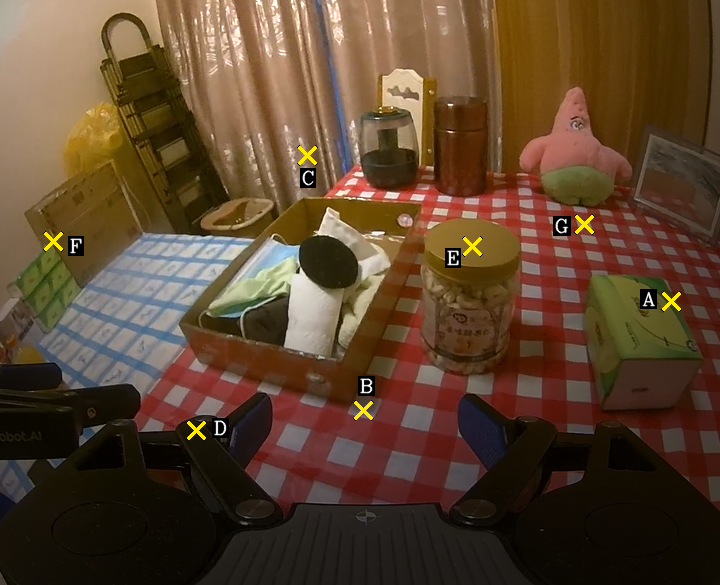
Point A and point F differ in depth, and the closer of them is point A.
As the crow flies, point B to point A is 34 centimetres.
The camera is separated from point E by 33 centimetres.
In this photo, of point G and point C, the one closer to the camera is point G.
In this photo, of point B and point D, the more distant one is point B.
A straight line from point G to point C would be 163 centimetres long.
